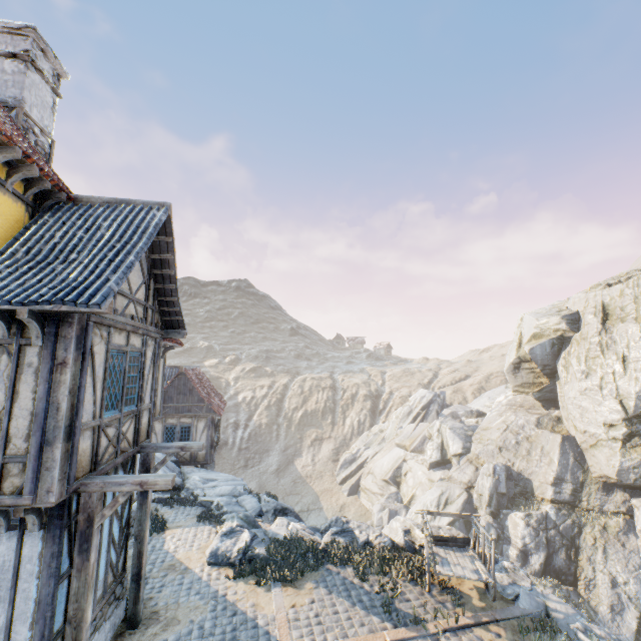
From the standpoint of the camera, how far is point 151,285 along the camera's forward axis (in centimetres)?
865

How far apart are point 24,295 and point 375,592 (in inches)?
416

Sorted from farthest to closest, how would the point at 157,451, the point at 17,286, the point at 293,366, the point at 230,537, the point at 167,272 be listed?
the point at 293,366
the point at 230,537
the point at 167,272
the point at 157,451
the point at 17,286

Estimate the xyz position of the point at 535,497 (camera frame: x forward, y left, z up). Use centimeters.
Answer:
(2381, -1596, -1313)

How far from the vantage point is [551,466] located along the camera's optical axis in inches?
954

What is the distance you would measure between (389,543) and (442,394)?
3177 cm

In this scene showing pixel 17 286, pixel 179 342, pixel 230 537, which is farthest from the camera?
pixel 179 342

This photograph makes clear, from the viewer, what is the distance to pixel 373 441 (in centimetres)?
4328

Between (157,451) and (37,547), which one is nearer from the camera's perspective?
(37,547)

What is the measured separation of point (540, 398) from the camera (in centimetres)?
2922

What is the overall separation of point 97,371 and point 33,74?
27.7 feet

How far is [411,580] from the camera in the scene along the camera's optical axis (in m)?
9.34

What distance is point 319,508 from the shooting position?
34031 mm

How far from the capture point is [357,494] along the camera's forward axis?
3588cm

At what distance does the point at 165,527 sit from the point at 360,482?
29361 mm

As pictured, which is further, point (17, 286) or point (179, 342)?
point (179, 342)

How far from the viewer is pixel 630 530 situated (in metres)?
19.7

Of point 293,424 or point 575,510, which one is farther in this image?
point 293,424

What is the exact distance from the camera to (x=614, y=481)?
2105cm

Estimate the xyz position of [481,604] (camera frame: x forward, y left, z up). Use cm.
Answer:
(841, -422, -745)

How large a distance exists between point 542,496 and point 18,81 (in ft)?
112

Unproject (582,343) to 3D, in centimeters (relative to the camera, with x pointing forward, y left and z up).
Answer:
(2583, -2111, -182)

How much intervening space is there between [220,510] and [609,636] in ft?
40.0
